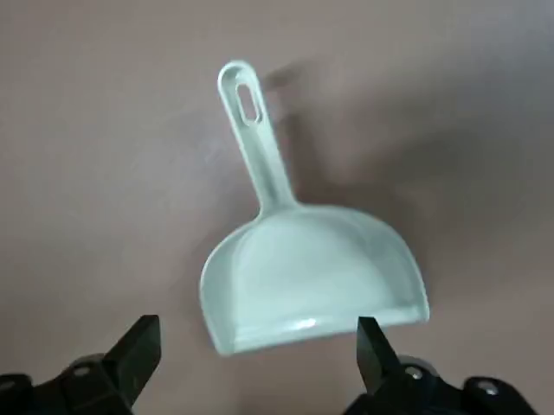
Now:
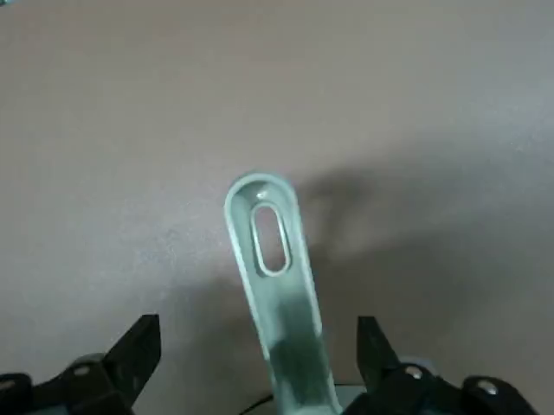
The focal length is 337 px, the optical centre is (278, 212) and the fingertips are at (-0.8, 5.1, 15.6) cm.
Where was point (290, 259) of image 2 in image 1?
[260, 115]
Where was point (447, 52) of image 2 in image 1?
out of view
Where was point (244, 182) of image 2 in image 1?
[227, 68]
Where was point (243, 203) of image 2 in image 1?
[229, 78]
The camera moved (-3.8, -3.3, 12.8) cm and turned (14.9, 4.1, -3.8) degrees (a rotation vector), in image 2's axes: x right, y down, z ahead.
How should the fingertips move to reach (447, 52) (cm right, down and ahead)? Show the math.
In image 1: out of view, so can't triangulate
Depth by eye ≈ 23.0 cm
Right of the camera ≈ 11.6 cm
Down from the camera ≈ -11.1 cm
From the fingertips = (right, down, depth) − fingertips = (11.6, -11.1, 23.0) − (-0.8, 5.1, 15.6) = (12.4, -16.2, 7.4) cm
Between the fingers? no
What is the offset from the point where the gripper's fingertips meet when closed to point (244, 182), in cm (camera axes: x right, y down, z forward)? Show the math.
In image 1: (227, 68)
Lens distortion: small
Without the rotation = (227, 68) rotated by (-14.9, -4.1, 3.8) degrees = (213, 159)
Parallax in x = 213 − 244 = -31 px
Pixels from centre = 213 − 278 = -65 px
Depth = (focal length × move right − pixels from centre × move ahead) ÷ parallax = (337 × (-3.8) − (-65) × 12.8) ÷ (-31) = (-1280.6 − (-832)) ÷ (-31) = -448.6 ÷ (-31) = 14.5 cm
Right of the camera = (x − centre x) × depth ÷ focal length = (244 − 278) × 14.5 ÷ 337 = -1.5 cm
Down from the camera = (y − centre y) × depth ÷ focal length = (182 − 212) × 14.5 ÷ 337 = -1.3 cm
From the fingertips = (right, down, depth) − fingertips = (-1.5, -1.3, 14.5) − (-0.8, 5.1, 15.6) = (-0.7, -6.4, -1.1) cm
Between the fingers? no
